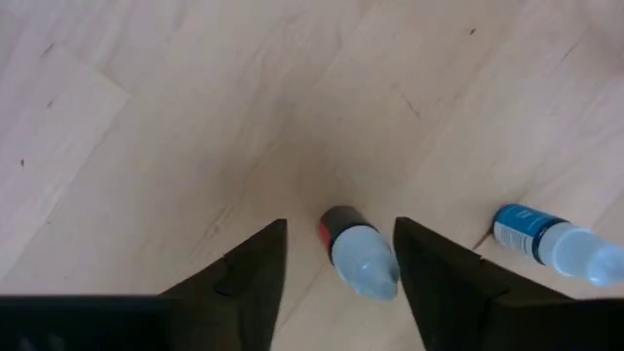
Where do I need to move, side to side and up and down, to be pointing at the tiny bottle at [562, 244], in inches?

right by 2.9; down by 0.1

